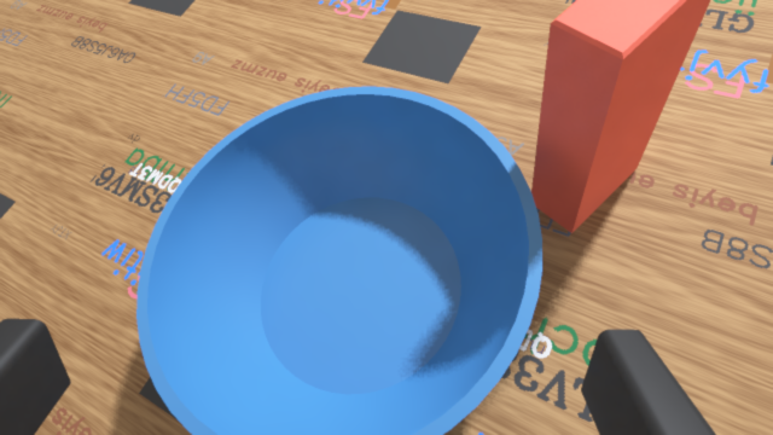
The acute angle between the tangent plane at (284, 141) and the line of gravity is 24°.
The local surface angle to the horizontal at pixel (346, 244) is 0°.
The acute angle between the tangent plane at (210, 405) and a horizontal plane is 69°.
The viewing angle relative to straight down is 31°.
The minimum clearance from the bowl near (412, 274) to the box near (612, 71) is 11 mm.
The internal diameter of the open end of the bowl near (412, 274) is 109 mm.
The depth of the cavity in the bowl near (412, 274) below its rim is 34 mm.
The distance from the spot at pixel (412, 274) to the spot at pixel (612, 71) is 89 mm.
